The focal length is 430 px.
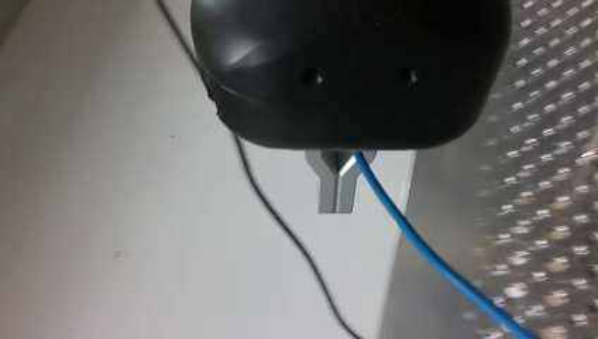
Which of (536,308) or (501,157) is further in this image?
(501,157)

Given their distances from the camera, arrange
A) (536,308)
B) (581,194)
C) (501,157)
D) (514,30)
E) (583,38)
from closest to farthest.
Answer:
(536,308) < (581,194) < (501,157) < (583,38) < (514,30)

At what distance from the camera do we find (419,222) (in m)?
0.29

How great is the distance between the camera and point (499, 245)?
0.875ft

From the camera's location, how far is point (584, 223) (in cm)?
25.8

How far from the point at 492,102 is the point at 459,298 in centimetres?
14.6

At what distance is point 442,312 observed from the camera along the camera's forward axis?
25.9 centimetres

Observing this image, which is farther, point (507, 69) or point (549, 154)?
point (507, 69)

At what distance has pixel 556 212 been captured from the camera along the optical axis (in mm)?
265

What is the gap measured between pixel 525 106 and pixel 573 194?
7.2 centimetres

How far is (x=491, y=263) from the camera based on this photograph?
26.3cm

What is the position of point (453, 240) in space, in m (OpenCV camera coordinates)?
(0.096, 0.037, 0.277)

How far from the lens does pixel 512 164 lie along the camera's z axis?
28.8 cm

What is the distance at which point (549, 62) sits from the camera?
314 mm

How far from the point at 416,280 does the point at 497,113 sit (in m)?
0.14

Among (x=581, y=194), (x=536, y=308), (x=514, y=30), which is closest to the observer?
(x=536, y=308)

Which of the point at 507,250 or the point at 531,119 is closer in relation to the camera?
the point at 507,250

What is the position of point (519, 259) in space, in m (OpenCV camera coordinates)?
(0.130, 0.046, 0.259)

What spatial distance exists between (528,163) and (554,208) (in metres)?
0.04

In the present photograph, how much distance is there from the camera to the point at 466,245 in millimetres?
273

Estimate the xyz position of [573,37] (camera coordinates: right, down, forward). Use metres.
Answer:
(0.200, -0.108, 0.318)

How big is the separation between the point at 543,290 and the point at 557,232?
0.04 m
